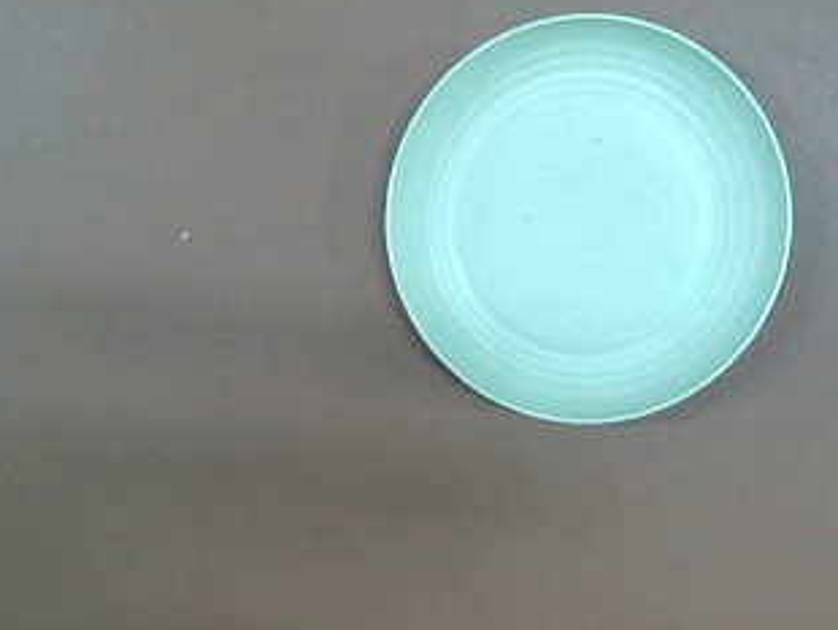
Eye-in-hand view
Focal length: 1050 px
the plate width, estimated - 23cm
